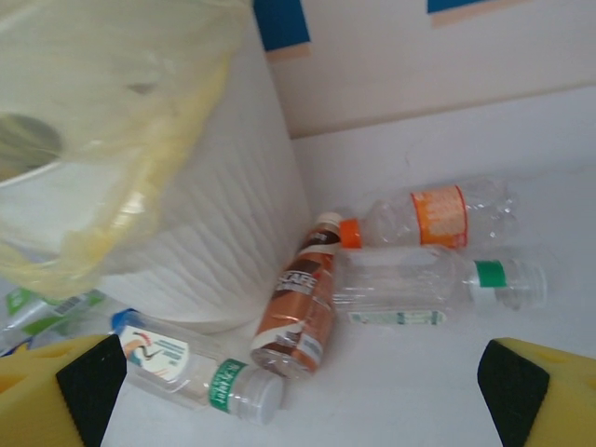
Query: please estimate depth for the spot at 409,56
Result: ~41.8 centimeters
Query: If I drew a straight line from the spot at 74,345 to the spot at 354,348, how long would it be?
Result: ~27.1 centimeters
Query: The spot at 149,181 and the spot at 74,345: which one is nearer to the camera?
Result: The spot at 74,345
